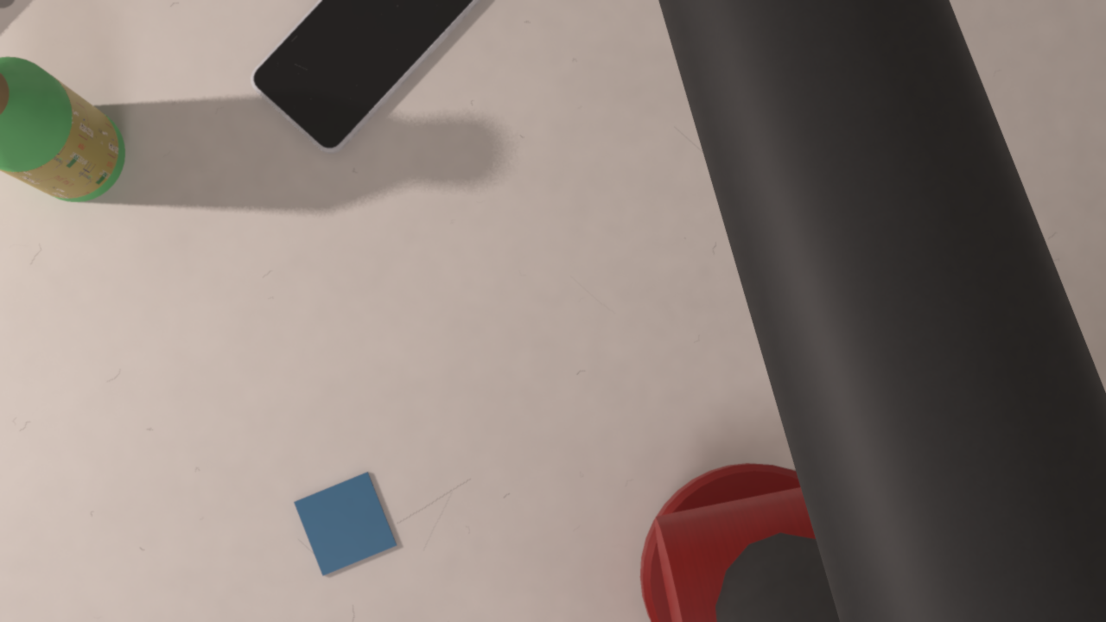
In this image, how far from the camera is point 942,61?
38.8 centimetres

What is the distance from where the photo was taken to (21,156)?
802 mm

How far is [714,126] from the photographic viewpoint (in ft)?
1.33

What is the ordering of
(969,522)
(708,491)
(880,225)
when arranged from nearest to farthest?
(969,522) < (880,225) < (708,491)

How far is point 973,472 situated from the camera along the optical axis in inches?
13.16

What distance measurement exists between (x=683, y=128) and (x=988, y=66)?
18.6 centimetres

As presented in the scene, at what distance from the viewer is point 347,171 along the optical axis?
92.7 cm

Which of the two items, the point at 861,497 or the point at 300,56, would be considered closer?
the point at 861,497

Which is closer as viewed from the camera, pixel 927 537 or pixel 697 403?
pixel 927 537

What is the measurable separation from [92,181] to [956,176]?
25.11 inches

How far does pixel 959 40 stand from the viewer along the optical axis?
403 mm

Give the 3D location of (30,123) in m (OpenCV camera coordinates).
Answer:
(-0.263, -0.094, 0.791)

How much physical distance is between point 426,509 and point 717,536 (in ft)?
0.68

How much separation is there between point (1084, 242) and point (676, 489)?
281 millimetres

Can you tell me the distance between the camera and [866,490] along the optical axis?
34.7 cm

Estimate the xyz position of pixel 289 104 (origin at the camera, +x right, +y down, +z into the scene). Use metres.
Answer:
(-0.155, -0.122, 0.922)

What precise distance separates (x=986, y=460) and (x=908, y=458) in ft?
0.05

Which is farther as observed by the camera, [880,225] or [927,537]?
[880,225]

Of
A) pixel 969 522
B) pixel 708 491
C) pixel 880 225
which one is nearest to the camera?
pixel 969 522

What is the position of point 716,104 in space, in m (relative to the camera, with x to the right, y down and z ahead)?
(0.042, -0.053, 0.404)

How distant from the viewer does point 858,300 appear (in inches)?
14.15

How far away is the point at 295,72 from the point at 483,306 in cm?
17.6

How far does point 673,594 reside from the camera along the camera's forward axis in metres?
0.78
